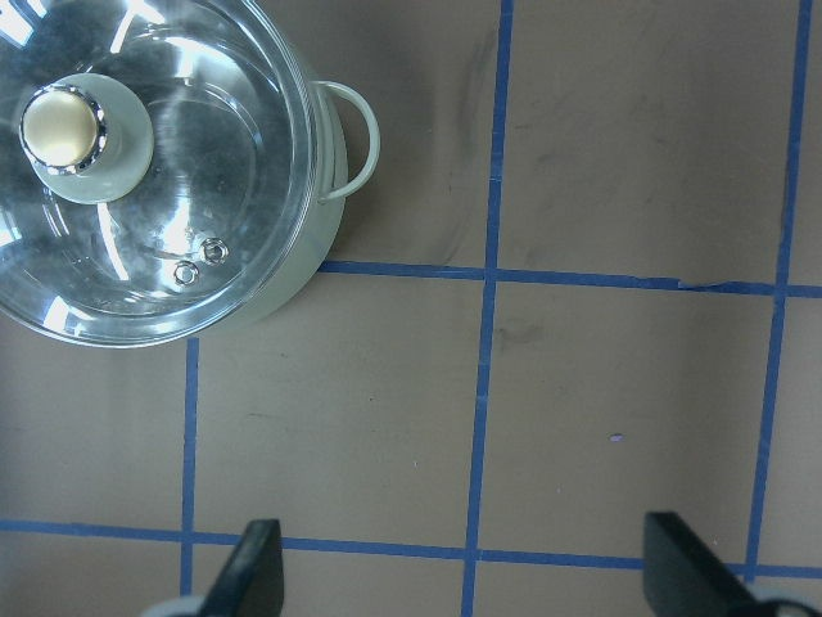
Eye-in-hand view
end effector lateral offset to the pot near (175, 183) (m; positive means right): -0.159
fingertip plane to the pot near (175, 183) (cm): 21.7
